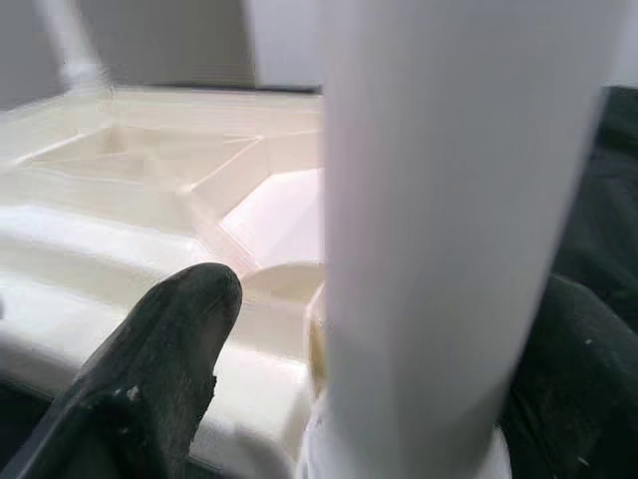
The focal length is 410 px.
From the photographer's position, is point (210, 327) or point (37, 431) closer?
point (37, 431)

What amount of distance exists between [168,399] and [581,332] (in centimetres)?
6.4

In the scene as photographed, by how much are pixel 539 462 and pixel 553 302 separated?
0.025 meters

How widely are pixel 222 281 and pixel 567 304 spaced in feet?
0.218

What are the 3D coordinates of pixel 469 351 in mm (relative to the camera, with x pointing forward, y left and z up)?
(58, -22, -17)

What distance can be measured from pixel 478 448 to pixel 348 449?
0.022 metres

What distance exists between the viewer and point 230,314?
0.090 m

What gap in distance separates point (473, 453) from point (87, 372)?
6.4cm

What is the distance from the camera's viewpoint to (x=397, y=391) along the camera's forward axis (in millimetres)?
61

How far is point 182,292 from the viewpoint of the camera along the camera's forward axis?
7.6 centimetres

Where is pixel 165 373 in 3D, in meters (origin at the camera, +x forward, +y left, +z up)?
(0.063, 0.024, -0.022)

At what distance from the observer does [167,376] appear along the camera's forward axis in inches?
2.48

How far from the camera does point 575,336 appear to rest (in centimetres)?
6.1

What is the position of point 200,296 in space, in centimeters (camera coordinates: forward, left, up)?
(7.9, 2.3, -1.2)

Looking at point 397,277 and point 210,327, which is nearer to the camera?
point 397,277

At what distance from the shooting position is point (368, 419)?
0.215ft

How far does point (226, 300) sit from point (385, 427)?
4.2 centimetres

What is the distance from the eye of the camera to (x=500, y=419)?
0.069 m

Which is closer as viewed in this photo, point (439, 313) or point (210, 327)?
point (439, 313)

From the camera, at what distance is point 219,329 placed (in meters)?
0.083

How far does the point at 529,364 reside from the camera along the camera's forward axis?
0.219ft
